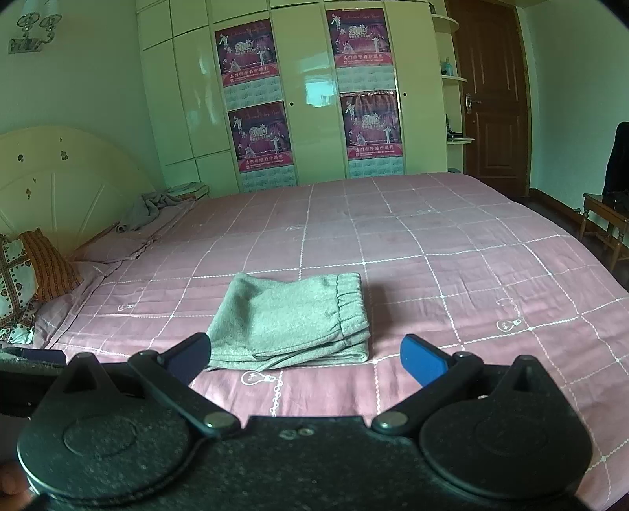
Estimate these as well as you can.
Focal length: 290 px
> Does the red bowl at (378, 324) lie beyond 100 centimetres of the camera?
Not in the image
> If I'm looking through this camera, how far away is the wardrobe at (307, 118)? Roughly is fine. Write numbers in words.
One hundred eighty centimetres
> How far away does the spot at (465, 320) sit from the point where this was shot? Roughly is fine. Write numbers in words.
Forty-eight centimetres
